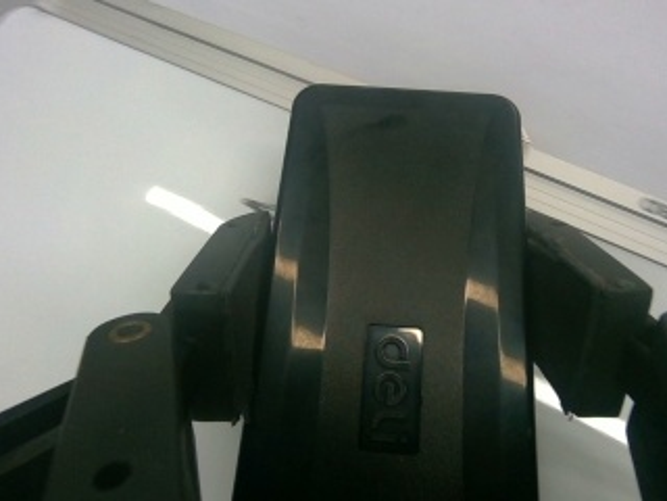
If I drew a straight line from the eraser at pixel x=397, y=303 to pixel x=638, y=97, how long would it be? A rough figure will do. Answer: In the real scene, the eraser at pixel x=397, y=303 and pixel x=638, y=97 are separated by 12 centimetres, point to point.
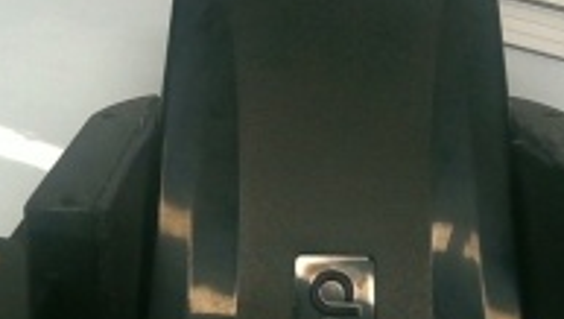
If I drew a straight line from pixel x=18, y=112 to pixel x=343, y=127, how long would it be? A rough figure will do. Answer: In the real scene, pixel x=18, y=112 and pixel x=343, y=127 are separated by 7 centimetres, point to point.
